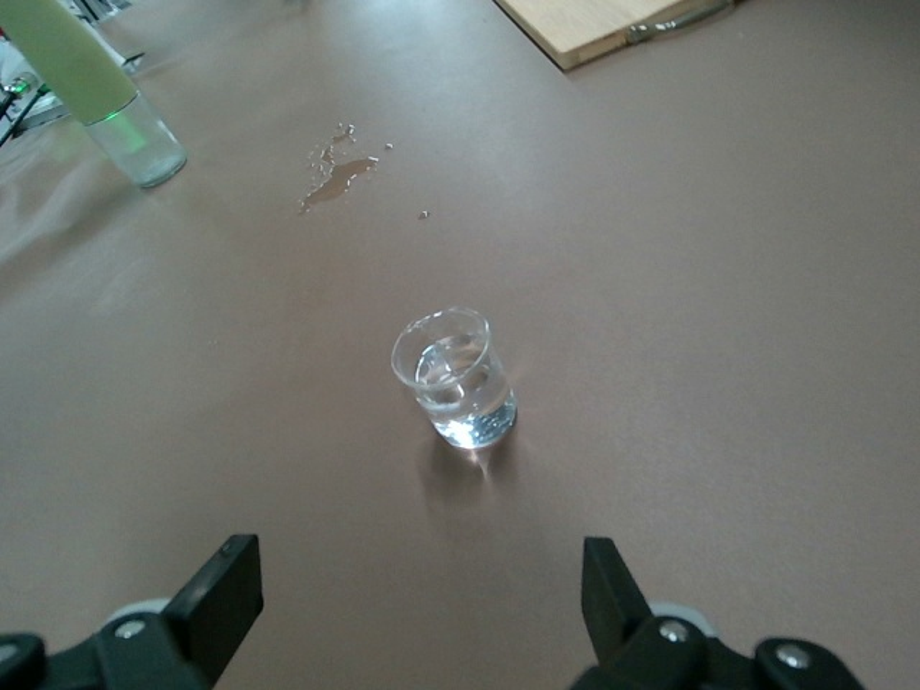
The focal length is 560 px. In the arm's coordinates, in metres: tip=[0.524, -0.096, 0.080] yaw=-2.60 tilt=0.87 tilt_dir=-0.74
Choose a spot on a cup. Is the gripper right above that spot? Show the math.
Cup: at (467, 394)
Spot straight below the gripper: (504, 620)
Offset right in the picture ~ 0.000 m
Offset up in the picture ~ 0.087 m
Picture right, in the arm's axes = (cos(yaw), sin(yaw)) = (cos(-2.60), sin(-2.60)) = (-0.857, -0.516)
Picture up, in the arm's axes = (-sin(yaw), cos(yaw)) = (0.516, -0.857)
Move = offset right * picture right + offset up * picture up = 0.000 * (-0.857, -0.516) + 0.087 * (0.516, -0.857) = (0.045, -0.075) m
New position = tip + move = (0.524, -0.096) + (0.045, -0.075) = (0.569, -0.171) m
Distance to move = sqrt(0.045**2 + (-0.075)**2) = 0.087 m
Lined up (within 0.02 m)? 0.087 >= 0.02, so no
